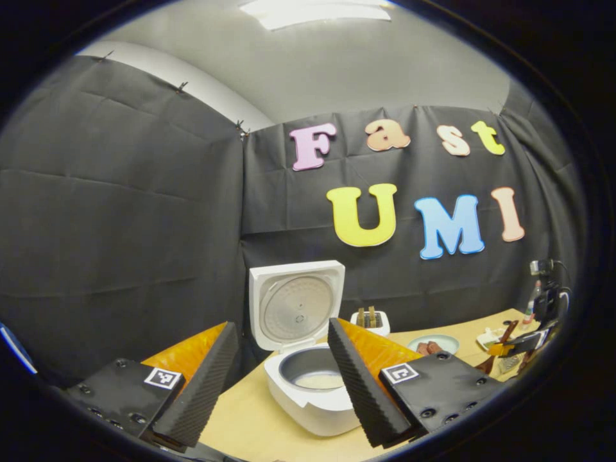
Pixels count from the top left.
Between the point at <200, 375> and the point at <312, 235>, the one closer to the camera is the point at <200, 375>.
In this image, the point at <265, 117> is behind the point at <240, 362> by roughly 1894 mm.
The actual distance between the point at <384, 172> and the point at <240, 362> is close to 1437 mm.
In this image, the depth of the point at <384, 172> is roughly 964 mm.
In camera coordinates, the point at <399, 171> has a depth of 938 mm.
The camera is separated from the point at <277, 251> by 1053 mm.
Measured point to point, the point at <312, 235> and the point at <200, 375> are 959 mm apart.
